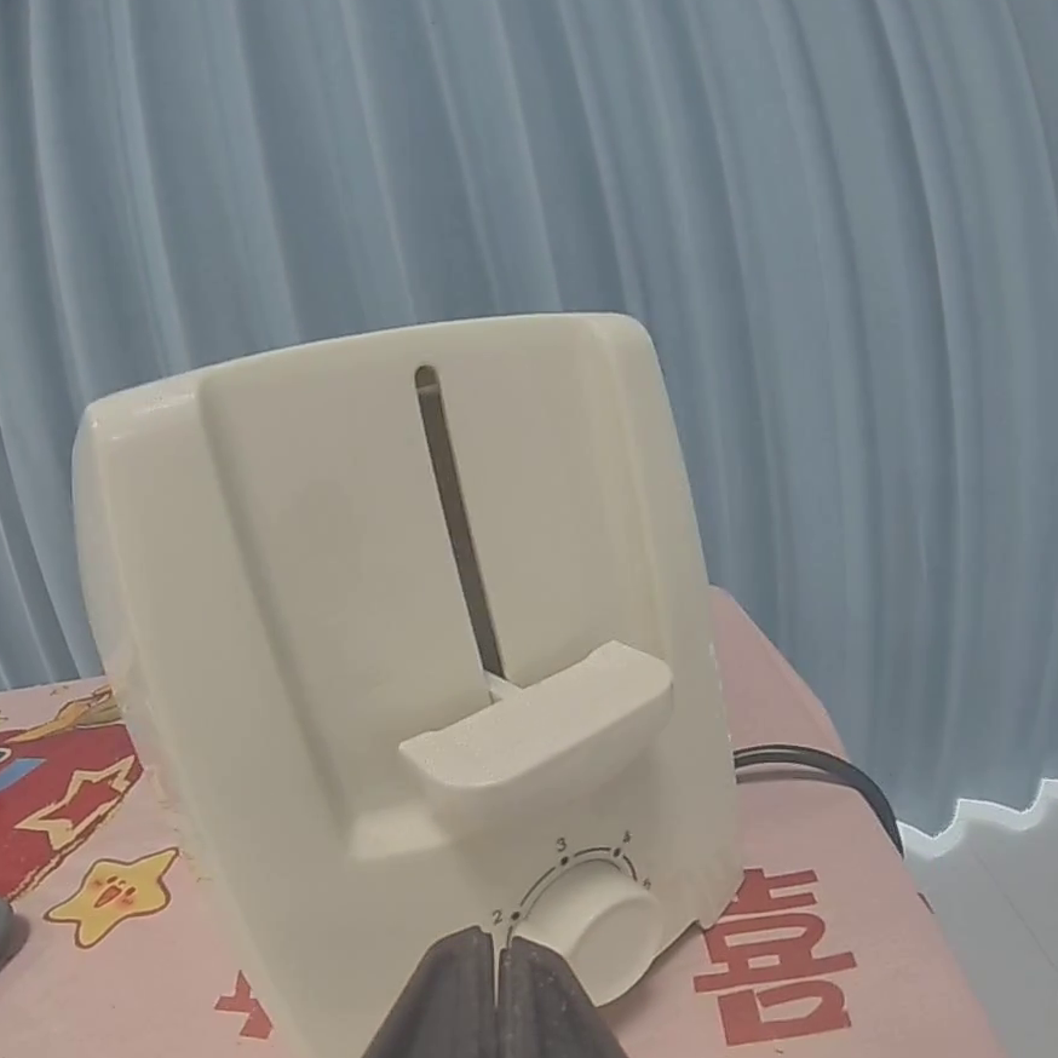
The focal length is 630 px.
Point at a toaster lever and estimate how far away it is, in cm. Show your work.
Pixel: (540, 722)
Edges: (423, 794), (673, 682)
Size in pixels = √((673 - 423)² + (794 - 682)²) = 274 px
Real size ≈ 4.8 cm
Depth = focal length × real size / size in pixels = 630 × 4.8 / 274 = 11.0 cm
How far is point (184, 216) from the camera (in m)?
0.83
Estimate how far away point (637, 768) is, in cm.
12.9
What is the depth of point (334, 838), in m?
0.10
